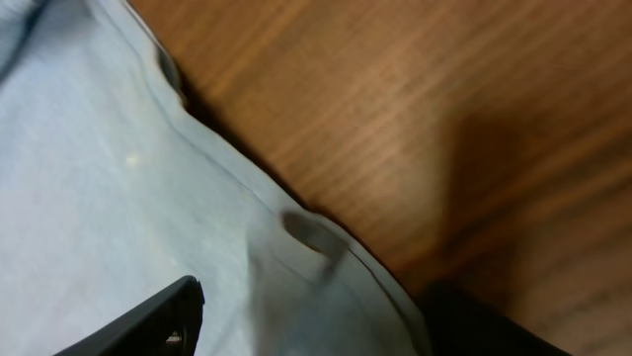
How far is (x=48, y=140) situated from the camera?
164 millimetres

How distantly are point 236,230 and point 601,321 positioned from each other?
0.371 feet

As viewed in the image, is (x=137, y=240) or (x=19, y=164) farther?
(x=19, y=164)

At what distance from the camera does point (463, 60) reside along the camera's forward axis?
0.290 ft

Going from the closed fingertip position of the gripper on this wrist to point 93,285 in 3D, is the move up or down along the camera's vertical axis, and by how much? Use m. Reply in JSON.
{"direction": "down", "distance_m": 0.020}

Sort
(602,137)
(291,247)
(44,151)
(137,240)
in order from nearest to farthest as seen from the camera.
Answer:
(602,137) → (291,247) → (137,240) → (44,151)

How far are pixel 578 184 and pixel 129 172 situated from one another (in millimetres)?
162

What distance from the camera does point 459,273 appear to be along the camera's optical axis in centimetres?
9.4

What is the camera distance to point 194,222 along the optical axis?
131 mm

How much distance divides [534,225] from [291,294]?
8.0cm

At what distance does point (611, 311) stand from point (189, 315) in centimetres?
11.0

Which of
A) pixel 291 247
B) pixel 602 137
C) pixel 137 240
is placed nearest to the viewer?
pixel 602 137

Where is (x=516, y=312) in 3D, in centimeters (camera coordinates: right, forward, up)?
(5.7, 8.9, -3.8)

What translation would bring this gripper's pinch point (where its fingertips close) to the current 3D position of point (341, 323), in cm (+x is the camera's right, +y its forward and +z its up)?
(1.0, 1.4, -1.5)

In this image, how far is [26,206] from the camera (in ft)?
0.584

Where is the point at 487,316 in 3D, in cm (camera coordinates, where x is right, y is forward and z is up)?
(3.7, 6.7, -2.9)

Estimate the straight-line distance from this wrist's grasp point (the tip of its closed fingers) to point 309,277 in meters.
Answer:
0.018

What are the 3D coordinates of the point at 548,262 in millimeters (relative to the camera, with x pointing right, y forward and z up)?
(63, 85, -23)

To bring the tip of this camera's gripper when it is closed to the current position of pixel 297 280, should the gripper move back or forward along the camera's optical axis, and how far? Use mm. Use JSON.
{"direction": "forward", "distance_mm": 20}

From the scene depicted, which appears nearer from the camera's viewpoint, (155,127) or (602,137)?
(602,137)

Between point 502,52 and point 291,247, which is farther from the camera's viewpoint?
point 291,247

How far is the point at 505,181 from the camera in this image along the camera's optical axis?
8.7 cm

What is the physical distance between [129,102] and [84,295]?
0.105 meters

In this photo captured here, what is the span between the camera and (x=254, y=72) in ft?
0.374

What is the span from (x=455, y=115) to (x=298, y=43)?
5.5cm

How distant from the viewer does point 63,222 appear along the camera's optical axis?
16.6cm

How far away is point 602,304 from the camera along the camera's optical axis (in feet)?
0.268
